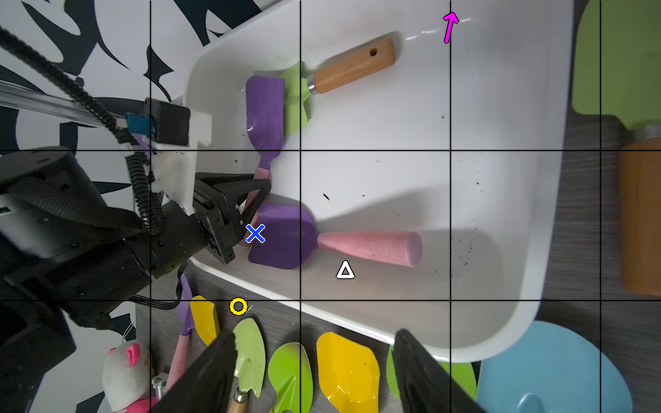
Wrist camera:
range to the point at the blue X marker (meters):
0.299
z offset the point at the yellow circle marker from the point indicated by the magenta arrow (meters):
0.177
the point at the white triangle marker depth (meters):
0.239
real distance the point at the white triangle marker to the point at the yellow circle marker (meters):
0.212
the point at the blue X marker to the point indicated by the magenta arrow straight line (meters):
0.281
